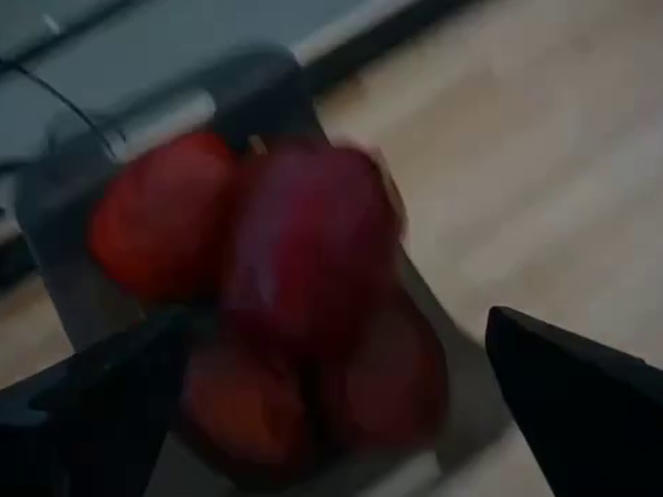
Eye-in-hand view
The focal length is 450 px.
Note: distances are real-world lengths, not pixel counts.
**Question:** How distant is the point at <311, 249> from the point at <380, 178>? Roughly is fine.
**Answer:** Around 0.04 m, point to point.

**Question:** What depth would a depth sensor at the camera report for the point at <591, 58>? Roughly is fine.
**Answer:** I'd say 0.30 m.

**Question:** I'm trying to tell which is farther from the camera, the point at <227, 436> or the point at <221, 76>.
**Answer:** The point at <221, 76> lies farther out.

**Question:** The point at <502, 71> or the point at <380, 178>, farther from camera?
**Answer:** The point at <502, 71> is deeper.

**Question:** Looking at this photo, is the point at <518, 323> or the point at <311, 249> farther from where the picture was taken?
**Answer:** That would be the point at <311, 249>.

